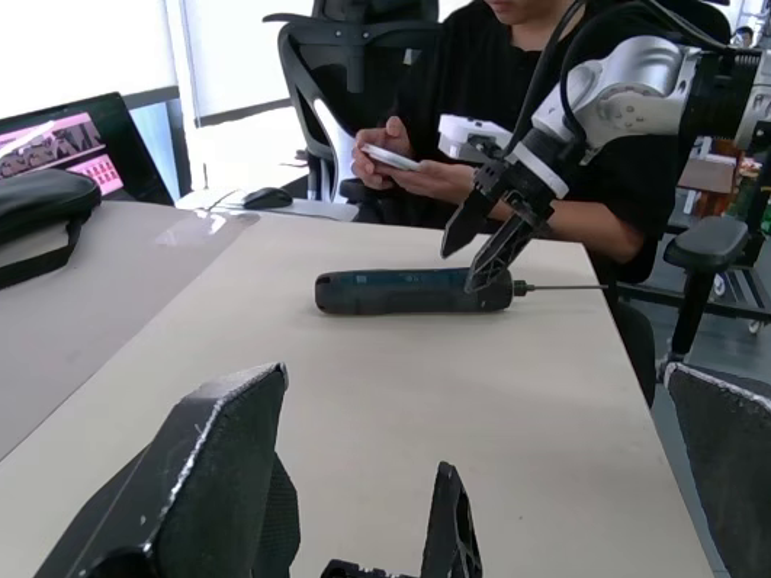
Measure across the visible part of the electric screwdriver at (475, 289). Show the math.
True span ~ 27.0 cm
Endpoints: (315, 293), (600, 287)
Span in pixels = sqrt((600 - 315)**2 + (293 - 287)**2) = 285 px
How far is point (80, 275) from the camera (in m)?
0.539
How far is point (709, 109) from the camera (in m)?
0.379
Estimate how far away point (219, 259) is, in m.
0.585
